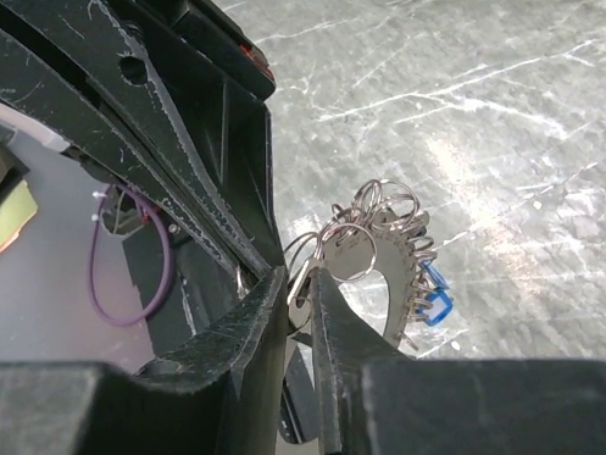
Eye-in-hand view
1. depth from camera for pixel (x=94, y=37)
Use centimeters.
14.0 centimeters
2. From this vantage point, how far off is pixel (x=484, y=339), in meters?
0.399 meters
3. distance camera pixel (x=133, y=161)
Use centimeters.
15.6 centimeters
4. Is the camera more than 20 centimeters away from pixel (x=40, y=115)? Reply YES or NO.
NO
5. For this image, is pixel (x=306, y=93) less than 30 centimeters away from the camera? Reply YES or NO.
NO
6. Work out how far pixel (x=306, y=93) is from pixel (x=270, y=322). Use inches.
19.0 inches
